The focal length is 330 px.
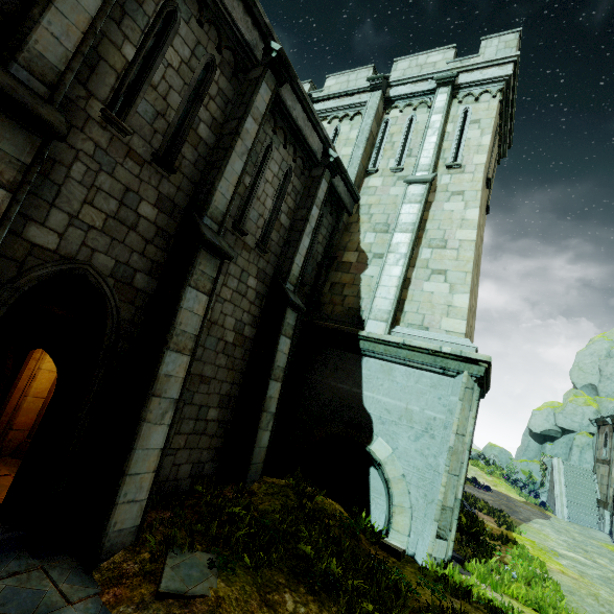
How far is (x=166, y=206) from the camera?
6.11m

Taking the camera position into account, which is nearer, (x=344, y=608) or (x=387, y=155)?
(x=344, y=608)

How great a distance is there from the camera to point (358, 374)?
31.9ft

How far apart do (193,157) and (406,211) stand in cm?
696

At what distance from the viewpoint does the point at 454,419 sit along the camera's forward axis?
8.10 m

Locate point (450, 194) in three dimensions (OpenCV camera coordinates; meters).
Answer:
(4.67, -3.67, 10.92)

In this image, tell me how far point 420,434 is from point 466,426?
3.58ft

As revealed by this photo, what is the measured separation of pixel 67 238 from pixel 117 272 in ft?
2.85

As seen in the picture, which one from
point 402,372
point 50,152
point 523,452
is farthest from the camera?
point 523,452

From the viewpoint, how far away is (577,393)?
35.5 meters

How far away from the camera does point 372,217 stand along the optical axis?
11899 millimetres

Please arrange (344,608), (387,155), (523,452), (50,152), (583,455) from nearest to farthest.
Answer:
(50,152) < (344,608) < (387,155) < (583,455) < (523,452)

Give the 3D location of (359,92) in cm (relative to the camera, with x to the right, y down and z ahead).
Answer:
(224, -917, 1409)

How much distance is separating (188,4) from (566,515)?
33.1 meters

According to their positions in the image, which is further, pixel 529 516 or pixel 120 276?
pixel 529 516

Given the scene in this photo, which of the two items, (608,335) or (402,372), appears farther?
(608,335)

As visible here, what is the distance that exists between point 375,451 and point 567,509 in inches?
975

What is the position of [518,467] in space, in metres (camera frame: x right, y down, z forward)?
(22.24, 16.83, 36.21)

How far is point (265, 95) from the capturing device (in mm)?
7239

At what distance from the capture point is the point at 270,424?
8338mm

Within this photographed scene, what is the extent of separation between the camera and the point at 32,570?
435cm

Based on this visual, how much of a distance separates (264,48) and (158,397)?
24.9ft

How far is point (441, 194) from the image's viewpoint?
436 inches
